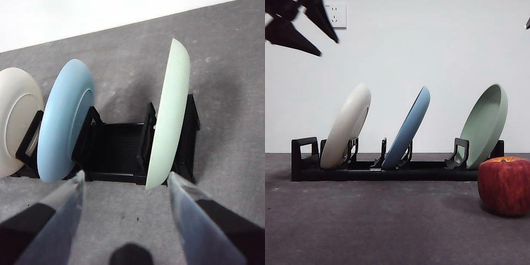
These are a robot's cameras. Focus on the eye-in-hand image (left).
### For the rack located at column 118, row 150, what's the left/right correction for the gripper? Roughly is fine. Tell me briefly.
Estimate: 16 millimeters left.

